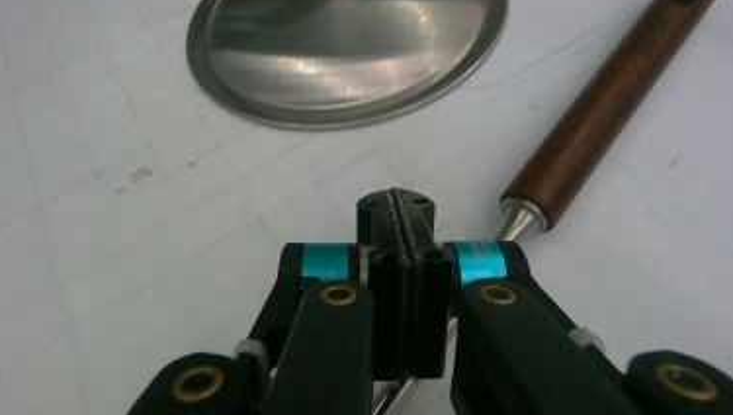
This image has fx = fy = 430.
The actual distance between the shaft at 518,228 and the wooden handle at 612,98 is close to 5.4 centimeters.
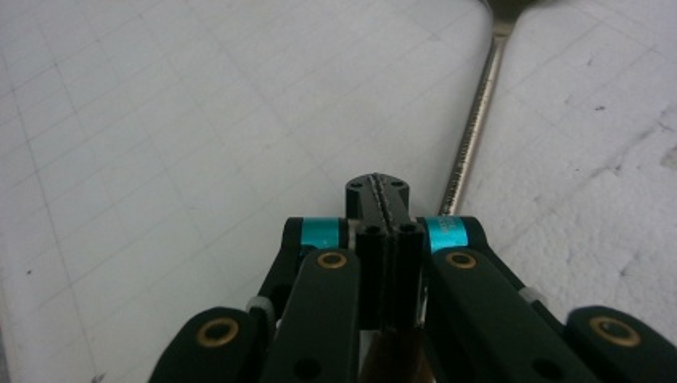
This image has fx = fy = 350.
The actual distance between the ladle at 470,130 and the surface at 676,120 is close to 6.3 centimeters.
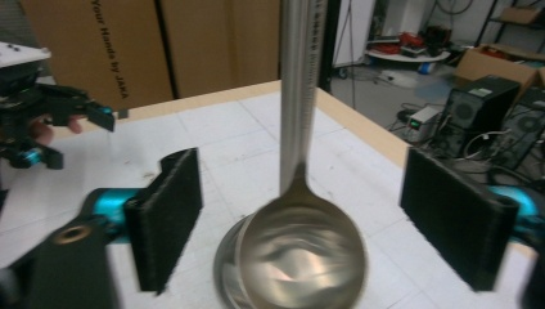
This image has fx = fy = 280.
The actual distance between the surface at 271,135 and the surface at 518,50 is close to 274.7 centimeters.
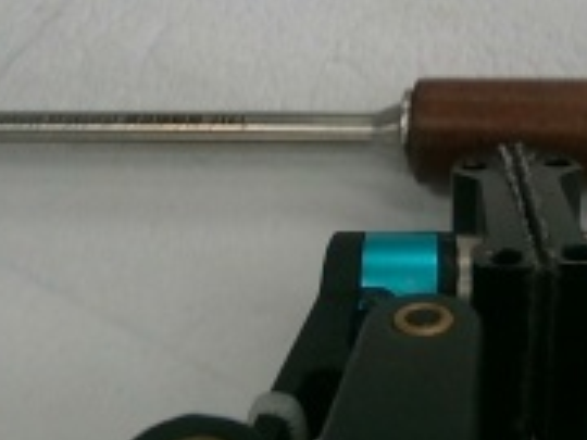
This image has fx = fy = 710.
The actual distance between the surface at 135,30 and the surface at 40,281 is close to 5.4 centimeters.
